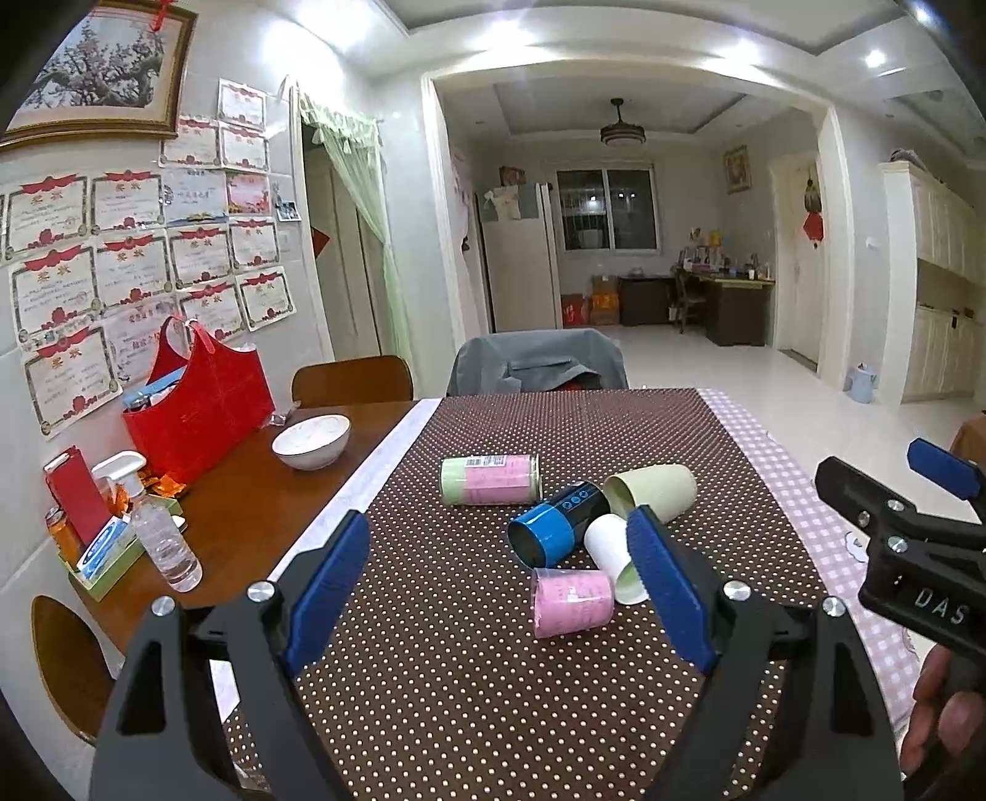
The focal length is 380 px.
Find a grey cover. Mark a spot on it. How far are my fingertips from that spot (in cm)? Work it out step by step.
Where the fingertips would meet: at (494, 512), depth ~ 13.1 cm
Grey cover: at (511, 363), depth ~ 109.7 cm
Ahead = object depth - fingertip depth = 109.7 - 13.1 = 96.6 cm
Right of the fingertips ~ 4.9 cm
Down from the fingertips ~ -18.1 cm
Straight-line distance = sqrt(ahead**2 + right**2 + down**2) = sqrt(96.6**2 + 4.9**2 + (-18.1)**2) = 98.4 cm
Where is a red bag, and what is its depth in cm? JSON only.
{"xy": [220, 398], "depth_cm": 75.6}
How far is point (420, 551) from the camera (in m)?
0.443
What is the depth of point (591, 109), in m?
2.978
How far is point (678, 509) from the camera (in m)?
0.406
